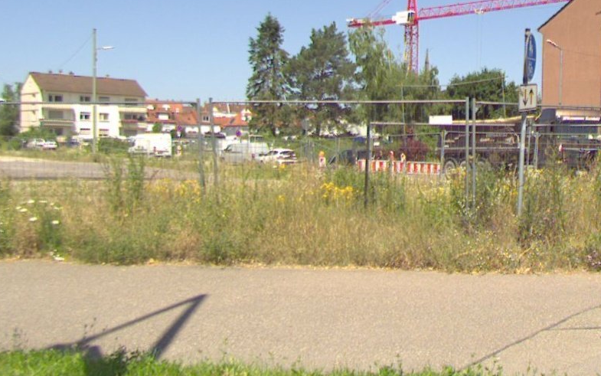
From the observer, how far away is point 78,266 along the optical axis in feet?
30.2

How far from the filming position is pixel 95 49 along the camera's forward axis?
5634 centimetres

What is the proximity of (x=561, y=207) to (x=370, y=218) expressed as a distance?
2515mm

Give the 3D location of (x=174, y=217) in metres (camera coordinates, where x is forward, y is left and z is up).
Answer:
(10.33, 1.60, -0.36)

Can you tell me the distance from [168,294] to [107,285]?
2.69 ft

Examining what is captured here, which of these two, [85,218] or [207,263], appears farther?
[85,218]

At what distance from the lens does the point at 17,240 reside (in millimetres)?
10018

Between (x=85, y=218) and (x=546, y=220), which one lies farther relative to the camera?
(x=85, y=218)

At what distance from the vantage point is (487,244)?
872cm

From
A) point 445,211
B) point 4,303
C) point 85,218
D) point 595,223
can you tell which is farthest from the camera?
point 445,211

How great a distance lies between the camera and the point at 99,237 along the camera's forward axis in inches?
376

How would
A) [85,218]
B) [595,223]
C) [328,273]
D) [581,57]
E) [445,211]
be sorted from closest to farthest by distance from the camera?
[328,273], [595,223], [85,218], [445,211], [581,57]

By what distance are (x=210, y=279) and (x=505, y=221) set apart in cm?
364

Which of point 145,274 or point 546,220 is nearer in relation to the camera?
point 145,274

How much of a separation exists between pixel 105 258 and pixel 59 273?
0.70 meters

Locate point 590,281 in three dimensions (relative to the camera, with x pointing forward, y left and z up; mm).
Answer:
(7819, -3114, -973)

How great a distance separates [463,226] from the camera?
963 cm

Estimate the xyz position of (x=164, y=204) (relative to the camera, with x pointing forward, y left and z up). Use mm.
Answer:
(10222, 1710, -194)

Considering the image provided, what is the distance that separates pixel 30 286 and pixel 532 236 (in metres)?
5.64

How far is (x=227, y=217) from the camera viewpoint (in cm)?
995

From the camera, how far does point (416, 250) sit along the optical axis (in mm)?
8746

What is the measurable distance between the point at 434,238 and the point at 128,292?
11.9ft

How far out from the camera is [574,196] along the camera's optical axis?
9.57m
